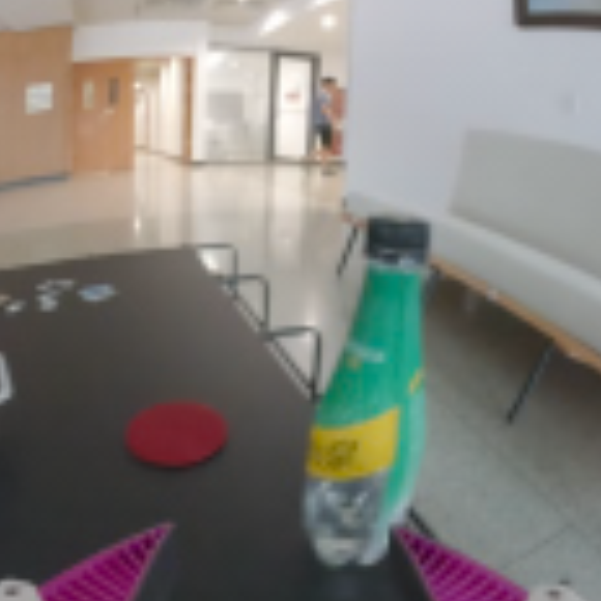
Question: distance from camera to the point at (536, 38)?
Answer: 178.0 cm, roughly.

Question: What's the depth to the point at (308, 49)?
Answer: Looks like 651.0 cm.

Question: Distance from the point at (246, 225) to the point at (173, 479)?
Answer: They're about 313.5 cm apart.

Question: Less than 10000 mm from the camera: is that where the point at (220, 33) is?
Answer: yes

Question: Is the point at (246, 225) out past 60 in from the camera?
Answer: yes

